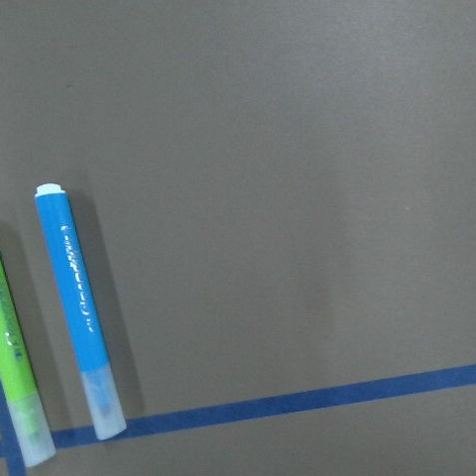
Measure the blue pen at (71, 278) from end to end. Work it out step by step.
Actual span: about 12.9 cm
Endpoints: (47, 183), (112, 436)
Apparent span = sqrt((112 - 47)^2 + (436 - 183)^2) = 261 px
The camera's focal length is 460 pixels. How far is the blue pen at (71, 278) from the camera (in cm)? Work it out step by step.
Depth = focal length * actual span / apparent span = 460 * 12.9 / 261 = 22.7 cm
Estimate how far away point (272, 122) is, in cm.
23.2
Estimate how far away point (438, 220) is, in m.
0.227
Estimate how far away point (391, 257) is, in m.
0.229
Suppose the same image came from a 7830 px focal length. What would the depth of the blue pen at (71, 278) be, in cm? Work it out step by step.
Depth = focal length * actual span / apparent span = 7830 * 12.9 / 261 = 387.0 cm
